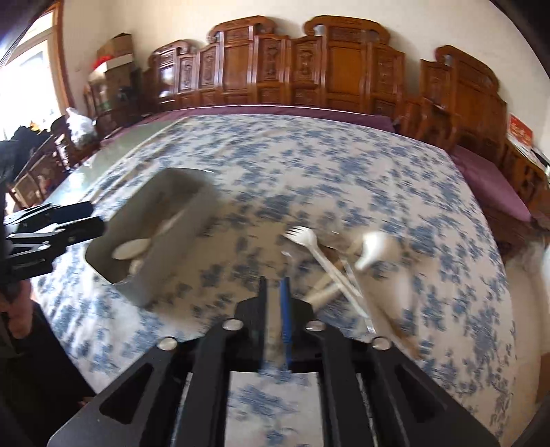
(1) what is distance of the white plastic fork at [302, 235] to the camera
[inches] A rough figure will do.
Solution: 10
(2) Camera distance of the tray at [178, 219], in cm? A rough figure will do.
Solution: 23
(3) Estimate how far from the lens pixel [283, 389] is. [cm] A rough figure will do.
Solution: 15
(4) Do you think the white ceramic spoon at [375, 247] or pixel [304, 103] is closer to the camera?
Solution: white ceramic spoon at [375, 247]
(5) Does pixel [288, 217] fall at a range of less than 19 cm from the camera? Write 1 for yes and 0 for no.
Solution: 0
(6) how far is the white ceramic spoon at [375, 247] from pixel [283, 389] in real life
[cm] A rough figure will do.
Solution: 18
